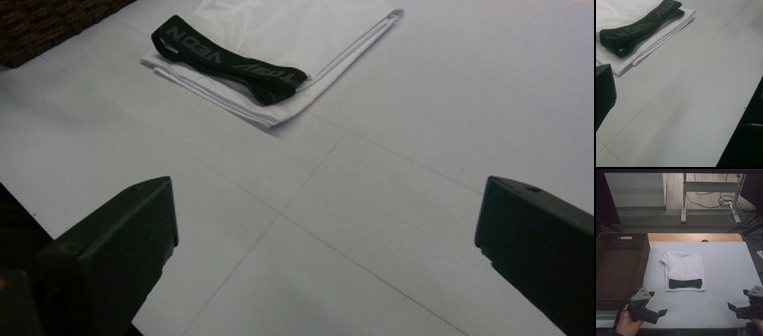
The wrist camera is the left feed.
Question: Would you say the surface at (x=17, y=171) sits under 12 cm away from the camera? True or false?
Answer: False

